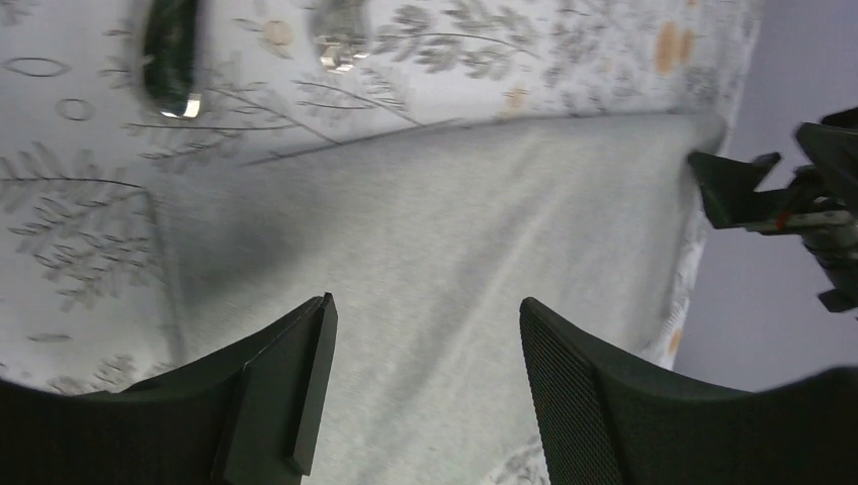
The Euclidean distance from the gripper fingertips to the cloth at pixel (442, 222) is 3 inches.
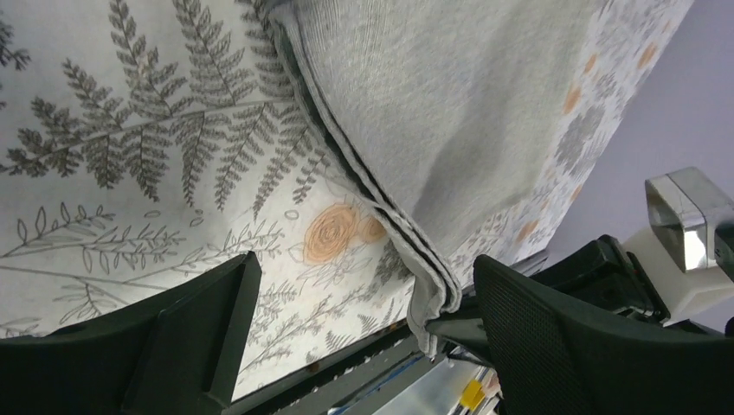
The Euclidean distance from the gripper fingertips to the cloth at pixel (434, 78) is 4 inches.
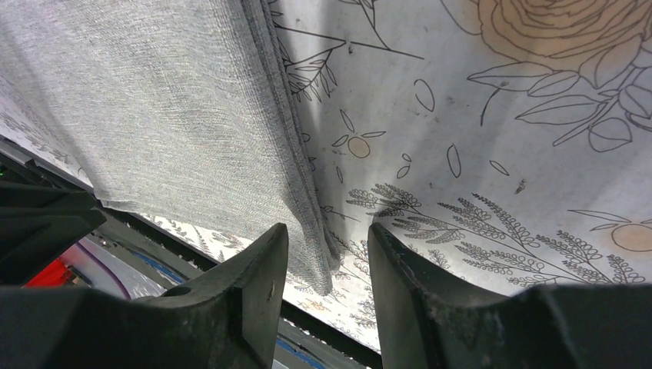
The Euclidean distance from the gripper fingertips to the cloth at pixel (148, 81) is 4 inches.
